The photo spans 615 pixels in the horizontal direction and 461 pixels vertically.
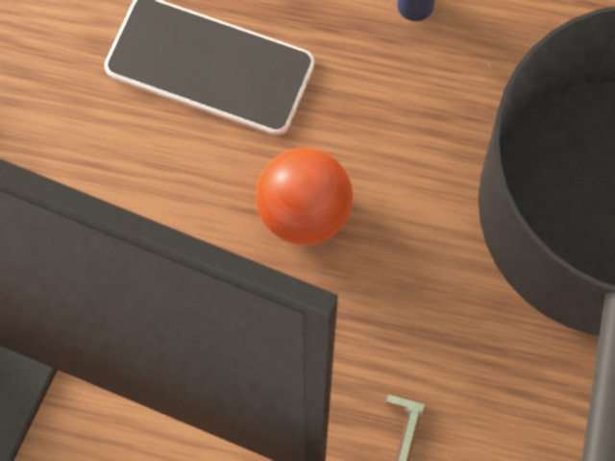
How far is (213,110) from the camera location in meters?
1.012

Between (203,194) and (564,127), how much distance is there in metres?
0.264

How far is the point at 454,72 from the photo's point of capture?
1.029m

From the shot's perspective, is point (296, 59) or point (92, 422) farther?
point (296, 59)

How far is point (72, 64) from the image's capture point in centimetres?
103.1

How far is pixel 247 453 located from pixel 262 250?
143 mm

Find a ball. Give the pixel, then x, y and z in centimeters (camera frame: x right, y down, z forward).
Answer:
[304, 196], at (-0.2, -2.3, 93.1)

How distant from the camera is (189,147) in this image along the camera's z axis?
1.011m

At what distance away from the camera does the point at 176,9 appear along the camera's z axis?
40.80 inches

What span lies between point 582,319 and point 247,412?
32.2 cm

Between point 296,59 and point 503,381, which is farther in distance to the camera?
point 296,59

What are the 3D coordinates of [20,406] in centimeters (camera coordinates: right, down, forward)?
(-19.2, 11.8, 94.3)

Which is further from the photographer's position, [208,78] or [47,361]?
[208,78]

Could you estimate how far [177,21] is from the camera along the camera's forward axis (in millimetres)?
1033

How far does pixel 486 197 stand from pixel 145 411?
0.272m

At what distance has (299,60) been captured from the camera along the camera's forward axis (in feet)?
3.357

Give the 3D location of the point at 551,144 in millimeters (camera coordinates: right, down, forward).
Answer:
(174, -62, 1007)

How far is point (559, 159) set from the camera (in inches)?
39.52
